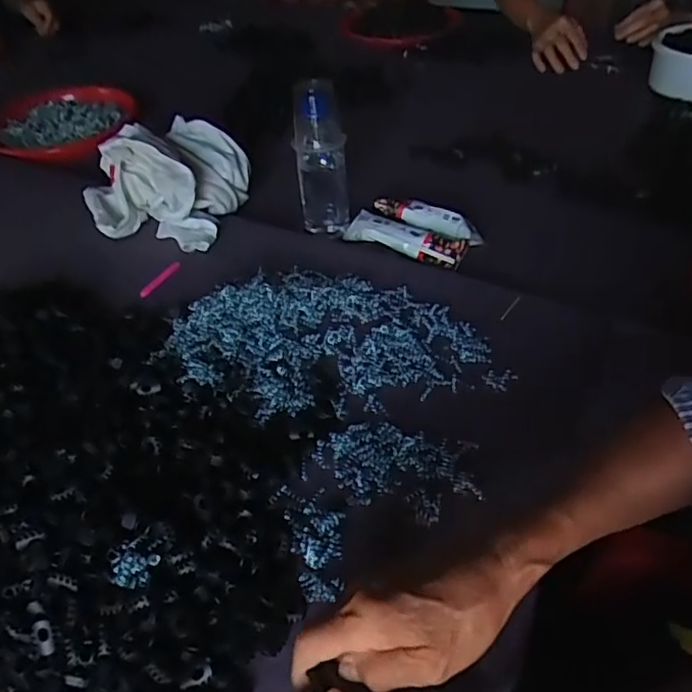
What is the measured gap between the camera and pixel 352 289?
25.81 inches

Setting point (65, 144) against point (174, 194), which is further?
point (65, 144)

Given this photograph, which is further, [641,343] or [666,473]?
[641,343]

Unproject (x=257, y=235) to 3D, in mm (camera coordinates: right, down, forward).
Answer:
(-111, -140, 755)

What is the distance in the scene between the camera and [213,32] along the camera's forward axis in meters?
1.372

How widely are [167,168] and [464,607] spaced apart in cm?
61.1

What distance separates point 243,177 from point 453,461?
1.683 feet

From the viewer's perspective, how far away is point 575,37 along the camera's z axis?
107.8 cm

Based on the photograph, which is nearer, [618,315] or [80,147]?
[618,315]

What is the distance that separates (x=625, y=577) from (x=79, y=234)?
700mm

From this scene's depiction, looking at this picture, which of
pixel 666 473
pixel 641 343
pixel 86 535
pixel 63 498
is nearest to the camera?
pixel 666 473

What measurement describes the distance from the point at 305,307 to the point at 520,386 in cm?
23.3

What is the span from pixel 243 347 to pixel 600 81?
0.894 m

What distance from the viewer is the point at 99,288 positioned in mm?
670

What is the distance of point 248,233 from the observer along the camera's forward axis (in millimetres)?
757

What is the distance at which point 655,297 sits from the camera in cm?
66.7

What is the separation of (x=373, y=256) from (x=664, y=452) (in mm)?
438

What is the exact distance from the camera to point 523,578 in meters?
0.311

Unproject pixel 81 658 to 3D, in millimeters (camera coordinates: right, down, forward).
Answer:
(-164, 194, 370)

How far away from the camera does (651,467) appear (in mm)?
352

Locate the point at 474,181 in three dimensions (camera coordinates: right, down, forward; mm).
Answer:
(183, -236, 856)

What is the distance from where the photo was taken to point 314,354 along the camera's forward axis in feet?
1.942

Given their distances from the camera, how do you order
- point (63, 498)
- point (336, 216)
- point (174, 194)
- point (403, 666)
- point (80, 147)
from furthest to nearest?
point (80, 147) > point (336, 216) > point (174, 194) > point (63, 498) > point (403, 666)
